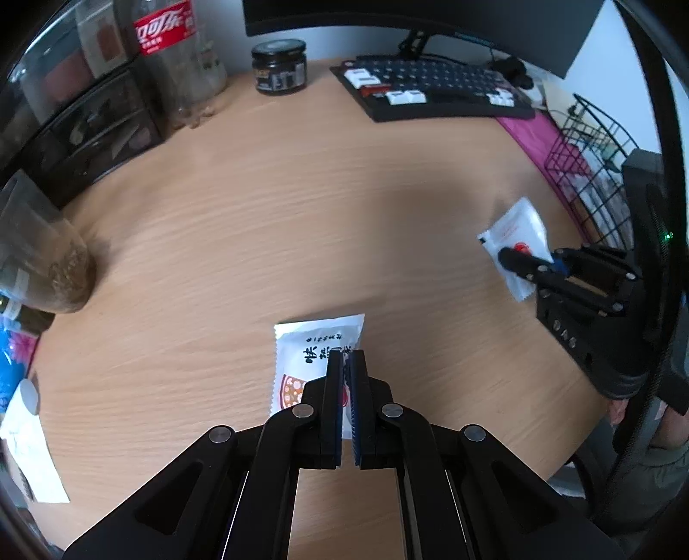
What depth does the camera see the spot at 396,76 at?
~23.8 centimetres

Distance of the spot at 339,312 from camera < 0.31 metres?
Yes

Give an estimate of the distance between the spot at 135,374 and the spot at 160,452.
~5.8 centimetres

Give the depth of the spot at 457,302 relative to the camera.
~17.5 centimetres

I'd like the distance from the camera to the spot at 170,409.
~13.6 centimetres

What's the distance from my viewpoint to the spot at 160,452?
~12.4 centimetres

